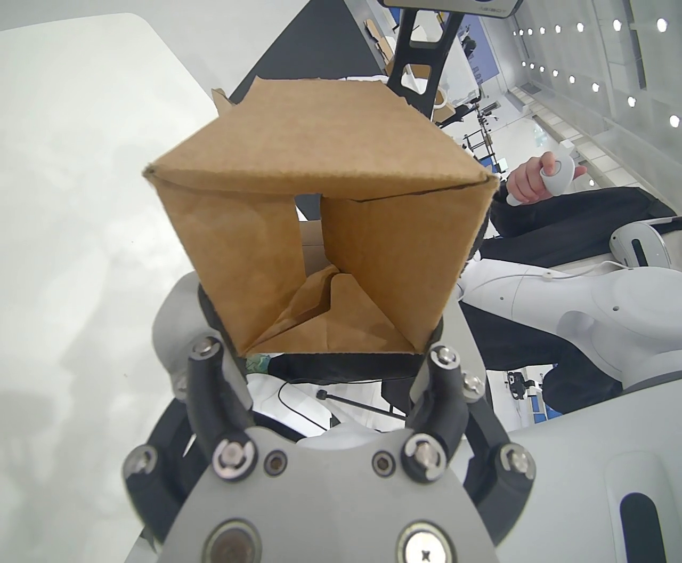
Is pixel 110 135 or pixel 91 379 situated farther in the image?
pixel 110 135

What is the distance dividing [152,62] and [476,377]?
2.290ft

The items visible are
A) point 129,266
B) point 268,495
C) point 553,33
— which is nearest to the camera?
point 268,495

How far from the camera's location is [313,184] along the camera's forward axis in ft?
0.20

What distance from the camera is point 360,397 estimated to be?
175.8 cm

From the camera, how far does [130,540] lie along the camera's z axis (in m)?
0.28

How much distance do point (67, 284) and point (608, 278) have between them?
2.249ft

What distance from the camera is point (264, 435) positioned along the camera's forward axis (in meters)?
0.06

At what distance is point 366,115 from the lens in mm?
88

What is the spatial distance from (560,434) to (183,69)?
0.82 metres

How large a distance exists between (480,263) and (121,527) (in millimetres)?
632

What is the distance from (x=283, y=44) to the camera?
833 millimetres

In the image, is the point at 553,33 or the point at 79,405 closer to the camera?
the point at 79,405

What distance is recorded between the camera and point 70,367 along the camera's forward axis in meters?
0.28

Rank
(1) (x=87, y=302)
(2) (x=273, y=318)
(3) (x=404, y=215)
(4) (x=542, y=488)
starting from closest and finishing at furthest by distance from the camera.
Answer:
(3) (x=404, y=215) < (2) (x=273, y=318) < (4) (x=542, y=488) < (1) (x=87, y=302)

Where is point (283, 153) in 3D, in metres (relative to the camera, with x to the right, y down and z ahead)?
(-0.012, -0.033, 0.063)

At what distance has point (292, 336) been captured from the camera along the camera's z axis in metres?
0.11

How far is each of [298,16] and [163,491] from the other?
1162 mm

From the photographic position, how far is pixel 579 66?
4.29 metres

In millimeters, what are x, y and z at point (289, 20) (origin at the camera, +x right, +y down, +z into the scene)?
(-411, -2520, 2265)

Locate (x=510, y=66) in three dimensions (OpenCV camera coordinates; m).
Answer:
(3.987, -4.879, 5.246)

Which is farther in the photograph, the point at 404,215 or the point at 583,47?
the point at 583,47

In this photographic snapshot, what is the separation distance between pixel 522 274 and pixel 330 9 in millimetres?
959
